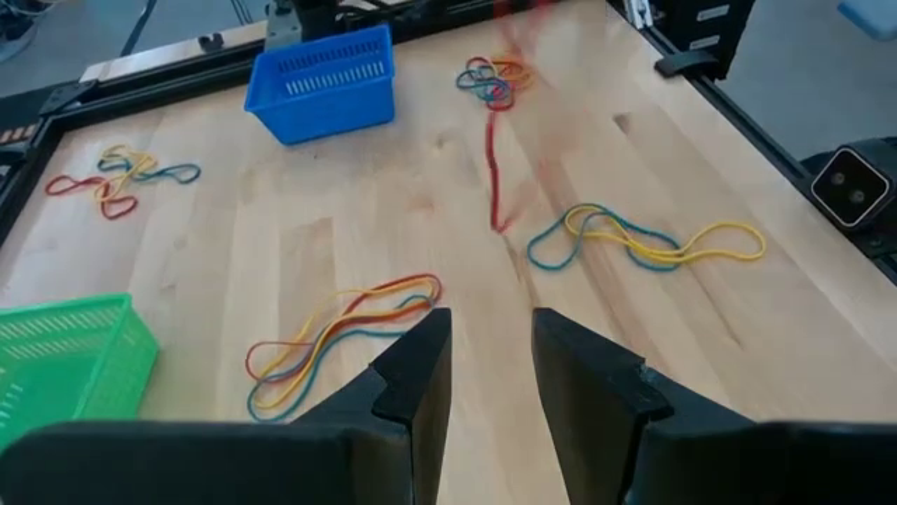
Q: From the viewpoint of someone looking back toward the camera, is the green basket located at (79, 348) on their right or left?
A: Right.
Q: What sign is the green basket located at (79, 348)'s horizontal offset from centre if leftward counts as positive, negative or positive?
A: Positive.
